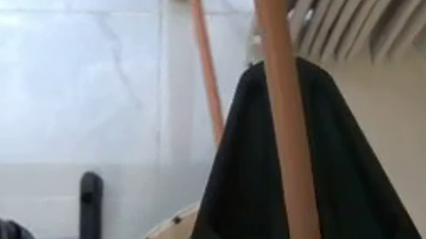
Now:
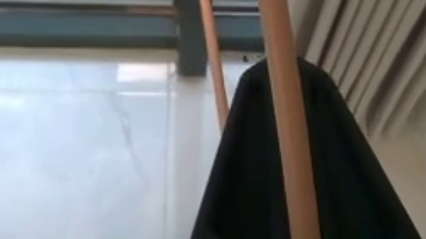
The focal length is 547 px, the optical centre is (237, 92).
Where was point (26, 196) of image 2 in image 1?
[13, 122]
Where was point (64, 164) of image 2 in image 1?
[52, 88]
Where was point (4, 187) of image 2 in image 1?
out of view
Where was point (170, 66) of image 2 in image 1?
out of view
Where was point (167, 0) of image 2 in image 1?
out of view
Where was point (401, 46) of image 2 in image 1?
out of view
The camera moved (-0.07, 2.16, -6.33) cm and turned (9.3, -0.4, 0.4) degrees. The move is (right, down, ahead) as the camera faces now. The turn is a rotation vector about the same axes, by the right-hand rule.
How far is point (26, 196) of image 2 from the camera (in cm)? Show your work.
In image 1: (13, 122)
Lens distortion: small
Without the rotation = (13, 122) rotated by (-9.3, 0.4, -0.4) degrees = (13, 214)
Parallax in y = 214 - 196 = 18 px
Pixels from centre = 214 - 92 = 122 px
Depth = (focal length * move down - pixels from centre * move ahead) / parallax = (547 * 2.16 - 122 * (-6.33)) / 18 = (1181.52 - (-772.26)) / 18 = 1953.78 / 18 = 108.5 cm
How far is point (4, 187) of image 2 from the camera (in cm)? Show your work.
In image 1: out of view, so can't triangulate
Estimated depth ≈ 109.2 cm
